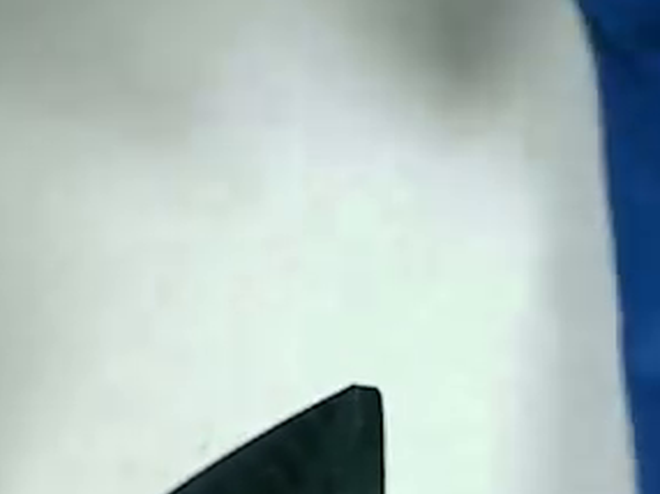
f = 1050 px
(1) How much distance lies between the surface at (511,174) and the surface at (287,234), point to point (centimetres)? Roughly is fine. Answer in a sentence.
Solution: The Euclidean distance from the surface at (511,174) to the surface at (287,234) measures 4 cm.
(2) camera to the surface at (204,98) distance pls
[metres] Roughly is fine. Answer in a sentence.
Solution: The surface at (204,98) has a depth from the camera of 0.15 m.
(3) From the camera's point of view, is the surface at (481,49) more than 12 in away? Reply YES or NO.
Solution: NO.
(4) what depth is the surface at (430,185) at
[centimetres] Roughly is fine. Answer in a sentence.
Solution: In camera coordinates, the surface at (430,185) has a depth of 15 cm.
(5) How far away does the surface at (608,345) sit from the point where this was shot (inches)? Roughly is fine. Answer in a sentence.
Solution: Seen from the camera, the surface at (608,345) lies at a depth of 6 in.
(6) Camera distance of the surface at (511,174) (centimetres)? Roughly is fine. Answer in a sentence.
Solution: The surface at (511,174) sits 15 cm from the camera.
